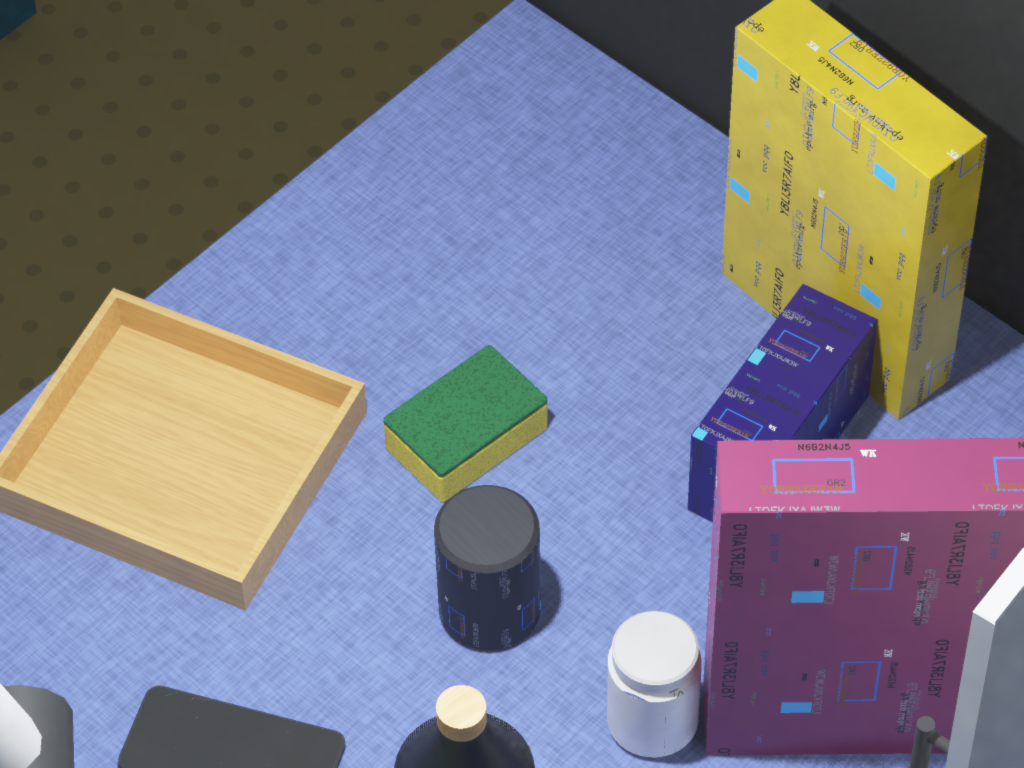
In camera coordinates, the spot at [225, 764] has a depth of two hundred thirty-five centimetres.
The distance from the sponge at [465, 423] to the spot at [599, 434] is eleven centimetres.
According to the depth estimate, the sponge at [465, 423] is two hundred forty-nine centimetres from the camera.
